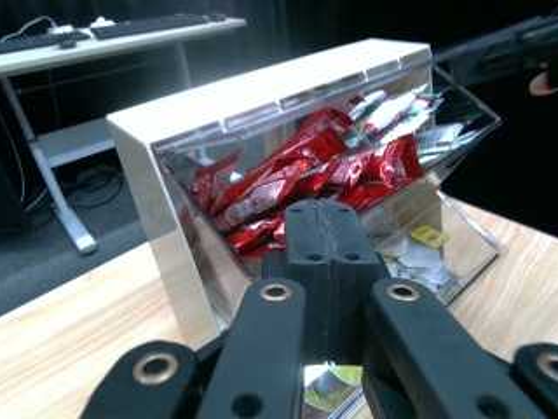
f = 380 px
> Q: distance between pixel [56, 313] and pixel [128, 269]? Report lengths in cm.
9
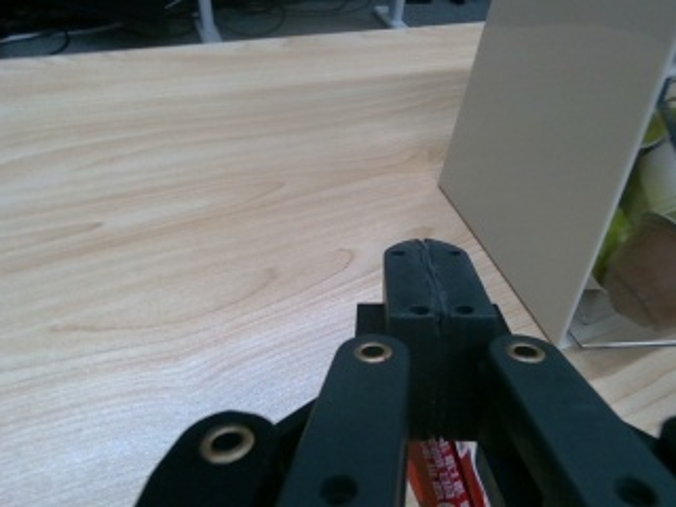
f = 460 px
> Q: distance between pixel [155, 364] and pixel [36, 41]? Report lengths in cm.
177
